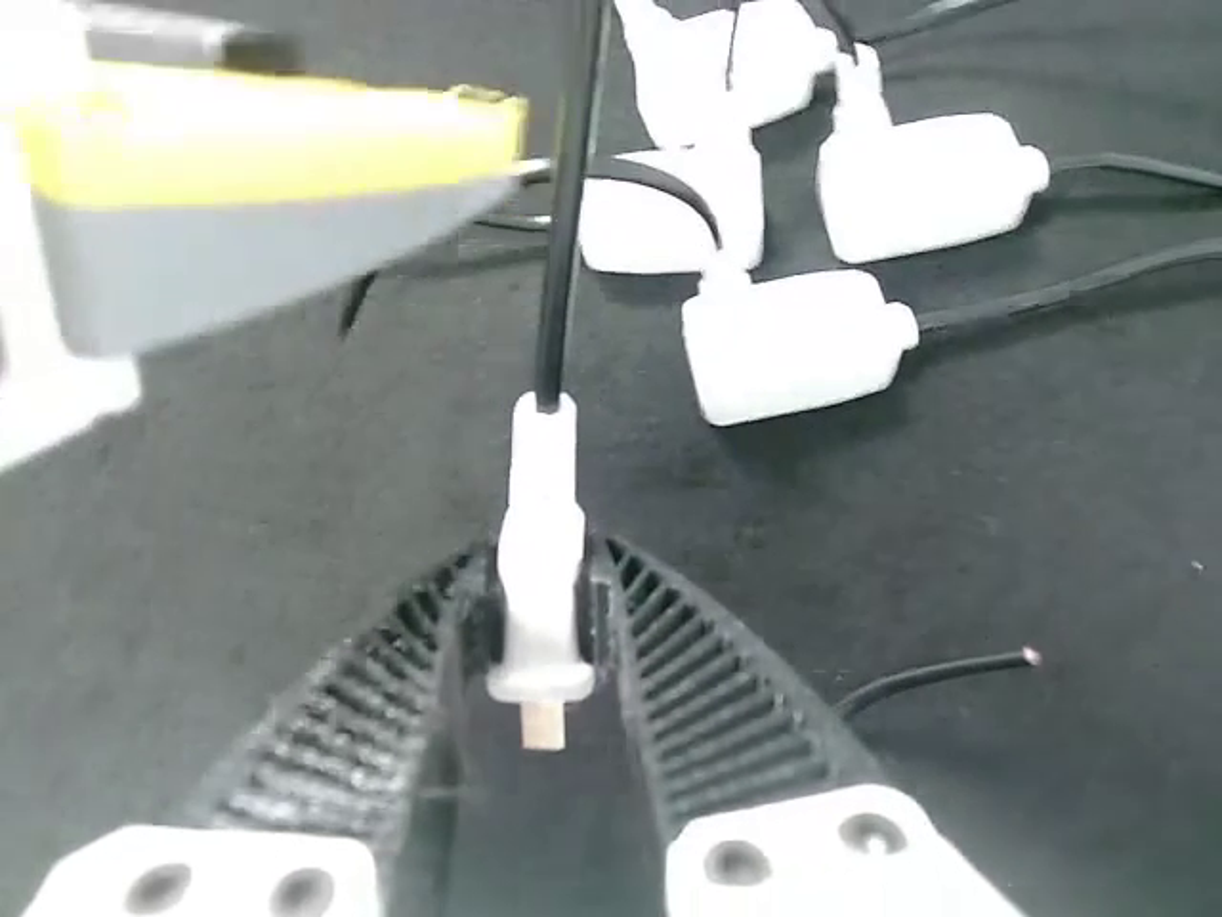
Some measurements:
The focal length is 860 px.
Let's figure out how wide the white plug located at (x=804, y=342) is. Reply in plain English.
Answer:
Just about 1.3 inches.
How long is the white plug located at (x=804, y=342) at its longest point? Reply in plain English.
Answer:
It's about 2.2 inches long.
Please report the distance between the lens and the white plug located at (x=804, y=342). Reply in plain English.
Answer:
That's 8.3 inches.
